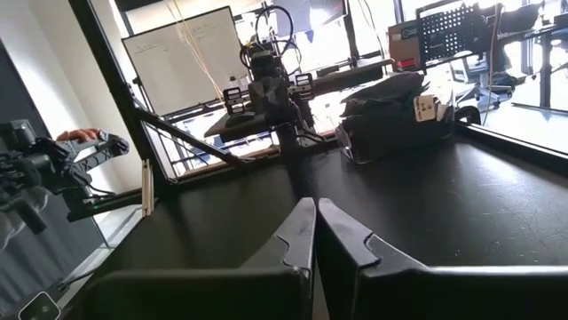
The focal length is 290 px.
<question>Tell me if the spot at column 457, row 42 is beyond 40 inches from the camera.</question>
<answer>yes</answer>
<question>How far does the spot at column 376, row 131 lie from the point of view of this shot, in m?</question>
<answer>0.575 metres.</answer>
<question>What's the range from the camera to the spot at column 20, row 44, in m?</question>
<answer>It's 2.393 metres away.</answer>
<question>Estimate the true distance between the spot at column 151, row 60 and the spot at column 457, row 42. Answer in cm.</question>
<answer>Approximately 299.0 centimetres.</answer>
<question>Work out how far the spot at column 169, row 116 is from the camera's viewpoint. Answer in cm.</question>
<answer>It's 338.4 centimetres away.</answer>
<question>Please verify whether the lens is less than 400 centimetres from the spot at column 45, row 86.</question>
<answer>yes</answer>
